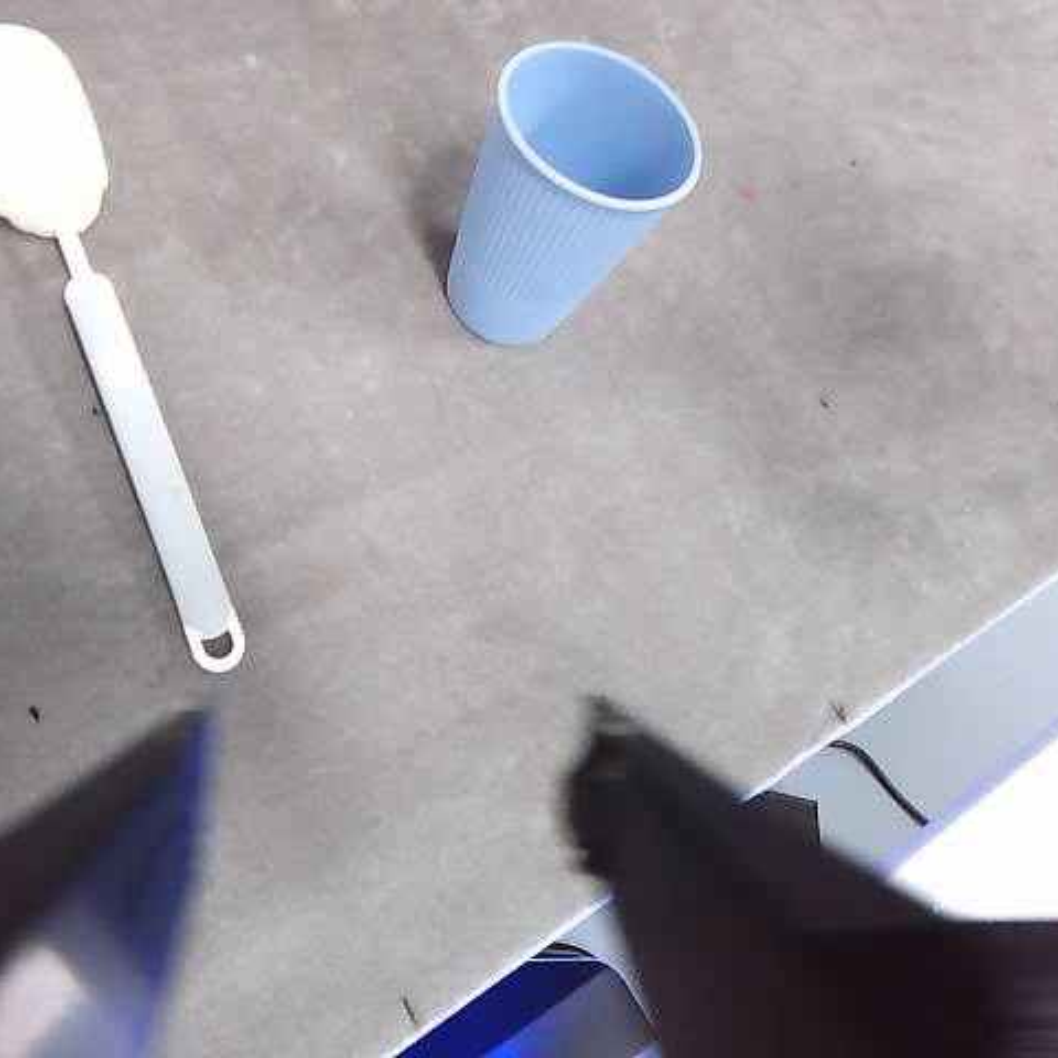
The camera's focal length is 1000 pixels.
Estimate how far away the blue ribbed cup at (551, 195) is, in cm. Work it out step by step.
Actual span: about 7.4 cm
Edge pixels: (475, 175), (654, 223)
Apparent span = sqrt((654 - 475)^2 + (223 - 175)^2) = 185 px
Depth = focal length * actual span / apparent span = 1000 * 7.4 / 185 = 40.0 cm
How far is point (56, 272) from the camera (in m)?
0.421
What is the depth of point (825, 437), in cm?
48.9
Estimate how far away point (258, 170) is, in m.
0.475
